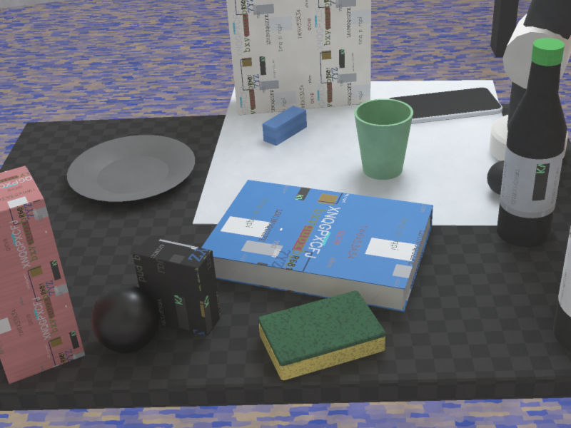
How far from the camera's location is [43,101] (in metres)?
3.07

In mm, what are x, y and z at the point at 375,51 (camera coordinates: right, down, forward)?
(360, -650, 3292)

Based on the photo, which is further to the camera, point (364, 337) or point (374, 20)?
point (374, 20)

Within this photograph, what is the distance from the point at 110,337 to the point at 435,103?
63.8 cm

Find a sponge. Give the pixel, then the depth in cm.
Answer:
[321, 334], 79.3 cm

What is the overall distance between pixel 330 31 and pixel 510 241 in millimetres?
419

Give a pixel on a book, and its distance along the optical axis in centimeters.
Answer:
(322, 242), 90.4 centimeters

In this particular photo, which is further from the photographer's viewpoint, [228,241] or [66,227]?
[66,227]

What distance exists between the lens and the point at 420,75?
308.8cm

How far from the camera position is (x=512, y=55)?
39.10 inches

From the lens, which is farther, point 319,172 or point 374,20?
point 374,20

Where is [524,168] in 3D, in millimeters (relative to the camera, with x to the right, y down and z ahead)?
(253, -48, 876)

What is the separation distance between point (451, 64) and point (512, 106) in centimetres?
216.7

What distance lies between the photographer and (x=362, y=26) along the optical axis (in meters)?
1.17

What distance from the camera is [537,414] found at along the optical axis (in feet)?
5.65

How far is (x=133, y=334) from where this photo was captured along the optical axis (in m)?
0.79

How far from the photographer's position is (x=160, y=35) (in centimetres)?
354.8

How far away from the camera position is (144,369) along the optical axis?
31.61 inches

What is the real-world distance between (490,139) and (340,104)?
0.25 m
